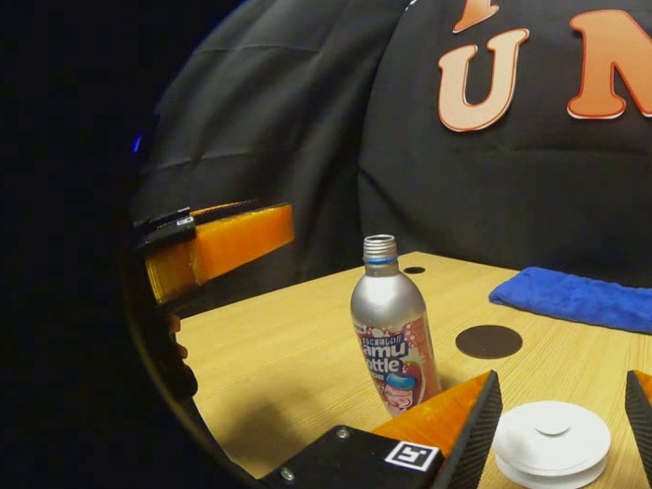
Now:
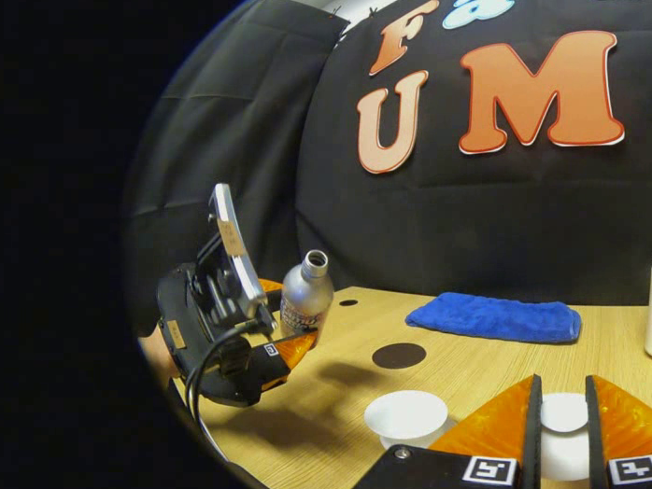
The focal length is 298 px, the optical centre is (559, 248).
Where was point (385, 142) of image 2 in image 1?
[473, 99]
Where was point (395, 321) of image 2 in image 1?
[476, 297]
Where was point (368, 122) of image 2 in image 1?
[452, 79]
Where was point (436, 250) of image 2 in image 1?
[526, 221]
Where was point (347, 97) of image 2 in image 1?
[425, 54]
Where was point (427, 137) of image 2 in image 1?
[525, 98]
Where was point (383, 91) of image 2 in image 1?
[472, 48]
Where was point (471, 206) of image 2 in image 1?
[575, 176]
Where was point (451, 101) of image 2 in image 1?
[556, 63]
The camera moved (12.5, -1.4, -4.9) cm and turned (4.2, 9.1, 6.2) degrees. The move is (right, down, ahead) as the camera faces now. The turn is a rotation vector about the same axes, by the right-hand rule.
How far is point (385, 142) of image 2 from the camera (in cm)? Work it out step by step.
Same point in image 1: (473, 99)
Lens distortion: too large to triangulate
Depth ≈ 70.2 cm
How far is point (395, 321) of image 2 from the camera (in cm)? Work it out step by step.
Same point in image 1: (476, 297)
Lens distortion: too large to triangulate
Depth ≈ 57.7 cm
